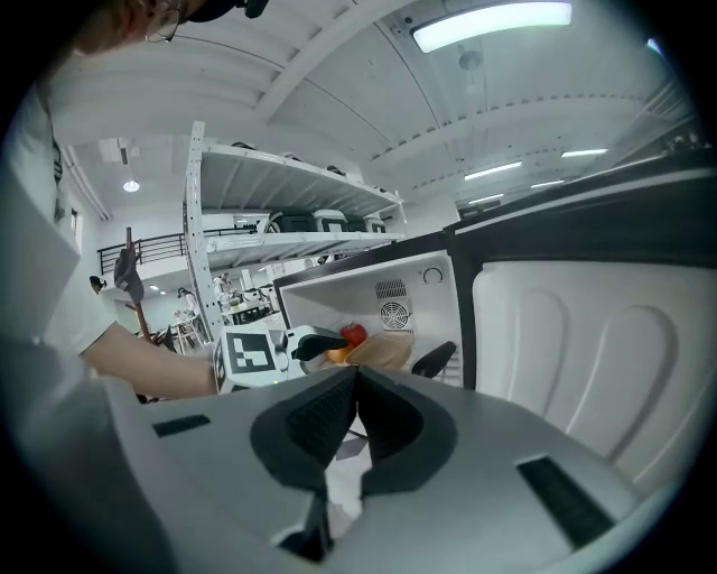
Weighing the orange-red fruit located at x=352, y=333 against pixel x=444, y=164 for camera distance, the nearer is the orange-red fruit located at x=352, y=333.
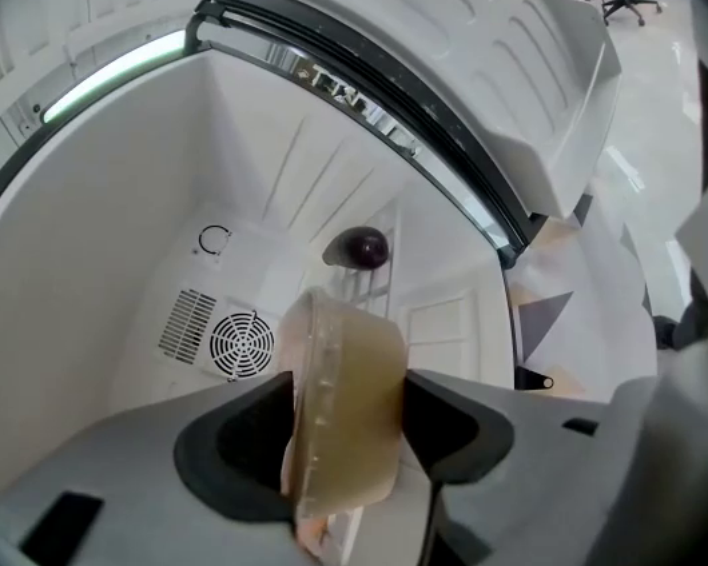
Weighing pixel x=438, y=239 against pixel x=386, y=144 for camera distance, the nearer is pixel x=386, y=144.
